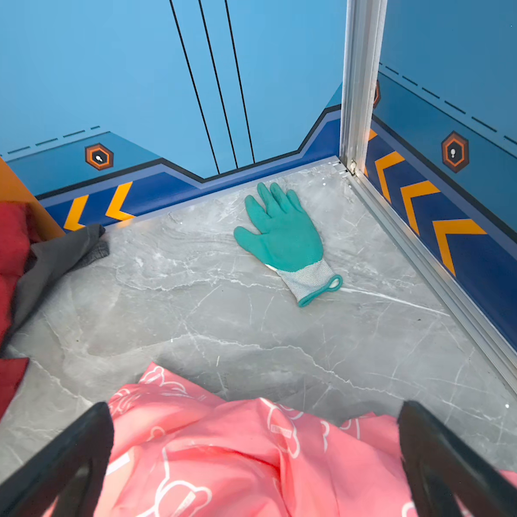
From the wrist camera view, how far is the teal glove from the fingertips?
=> About 13 inches.
